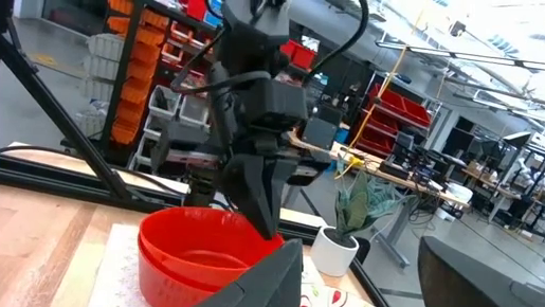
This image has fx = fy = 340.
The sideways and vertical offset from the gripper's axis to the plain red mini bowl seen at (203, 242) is 0.128 m to the left and 0.107 m down.
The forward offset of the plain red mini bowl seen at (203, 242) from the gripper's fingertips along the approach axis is 0.196 m.
